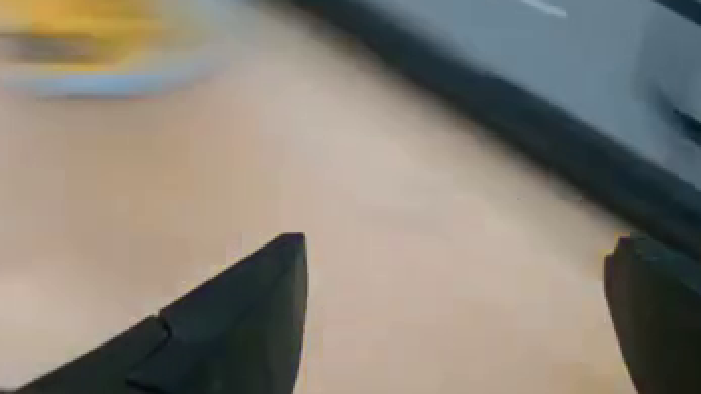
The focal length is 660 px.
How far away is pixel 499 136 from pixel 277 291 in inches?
8.84

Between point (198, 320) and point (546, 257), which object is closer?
point (198, 320)

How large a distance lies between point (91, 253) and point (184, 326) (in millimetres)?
217

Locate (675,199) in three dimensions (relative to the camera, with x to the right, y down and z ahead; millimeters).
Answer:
(141, 1, 276)

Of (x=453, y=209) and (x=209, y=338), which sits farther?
(x=453, y=209)

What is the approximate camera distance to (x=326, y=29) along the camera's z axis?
329mm

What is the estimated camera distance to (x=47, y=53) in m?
0.32

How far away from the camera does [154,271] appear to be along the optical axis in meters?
0.27

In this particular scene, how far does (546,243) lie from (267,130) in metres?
0.13

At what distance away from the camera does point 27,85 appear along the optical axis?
1.018 feet

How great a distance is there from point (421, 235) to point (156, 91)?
13.8 centimetres

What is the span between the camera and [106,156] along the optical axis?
0.962 ft

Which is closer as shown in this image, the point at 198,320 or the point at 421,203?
the point at 198,320

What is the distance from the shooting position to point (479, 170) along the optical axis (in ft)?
0.96

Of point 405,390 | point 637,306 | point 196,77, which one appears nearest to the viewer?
point 637,306

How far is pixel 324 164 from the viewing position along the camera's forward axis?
0.29m

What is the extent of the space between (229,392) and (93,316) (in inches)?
8.18

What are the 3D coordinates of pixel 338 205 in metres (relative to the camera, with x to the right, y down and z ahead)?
(-0.005, 0.003, 0.285)

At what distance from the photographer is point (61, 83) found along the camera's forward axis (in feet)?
1.01

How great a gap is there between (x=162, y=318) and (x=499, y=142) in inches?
9.46

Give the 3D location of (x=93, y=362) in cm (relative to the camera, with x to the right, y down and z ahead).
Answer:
(-2.5, 1.6, 6.7)

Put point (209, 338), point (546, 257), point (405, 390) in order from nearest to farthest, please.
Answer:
1. point (209, 338)
2. point (405, 390)
3. point (546, 257)

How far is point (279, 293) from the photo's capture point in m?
0.09
